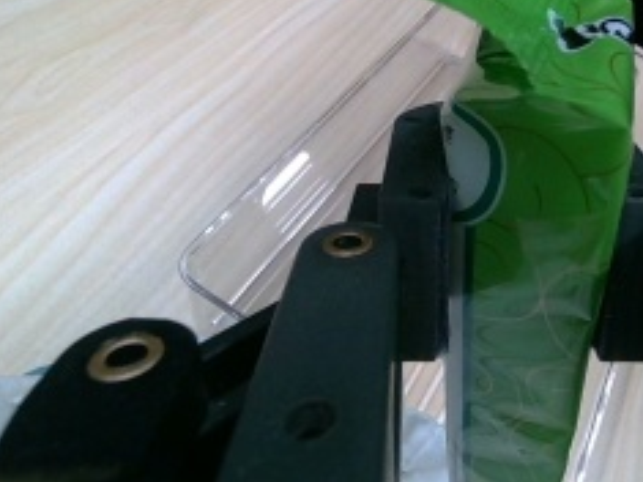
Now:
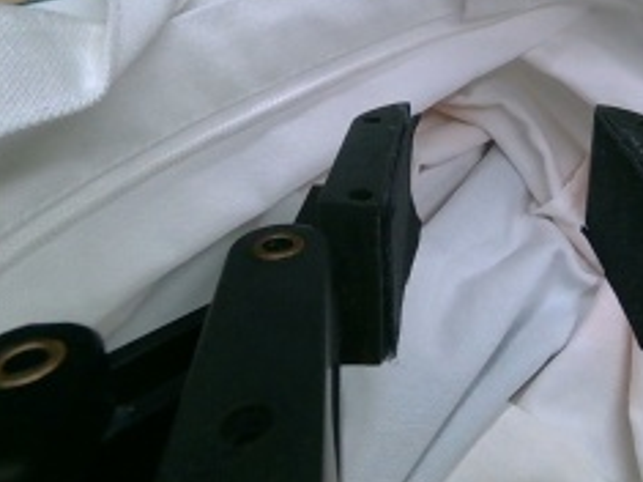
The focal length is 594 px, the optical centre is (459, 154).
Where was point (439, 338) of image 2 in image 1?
out of view
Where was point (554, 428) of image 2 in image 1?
out of view
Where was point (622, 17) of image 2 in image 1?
hidden
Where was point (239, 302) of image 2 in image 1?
on the gripper
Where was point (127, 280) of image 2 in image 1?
out of view
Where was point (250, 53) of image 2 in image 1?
out of view
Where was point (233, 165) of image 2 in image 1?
out of view
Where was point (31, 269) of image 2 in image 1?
out of view
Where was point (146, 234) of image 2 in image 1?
out of view
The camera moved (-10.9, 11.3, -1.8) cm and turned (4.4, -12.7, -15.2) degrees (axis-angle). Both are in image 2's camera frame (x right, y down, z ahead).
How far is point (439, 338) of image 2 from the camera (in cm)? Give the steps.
Same point in image 1: out of view, so can't triangulate
Estimated depth ≈ 18.1 cm
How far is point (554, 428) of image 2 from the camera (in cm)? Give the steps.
Same point in image 1: out of view, so can't triangulate
Estimated depth ≈ 18.0 cm
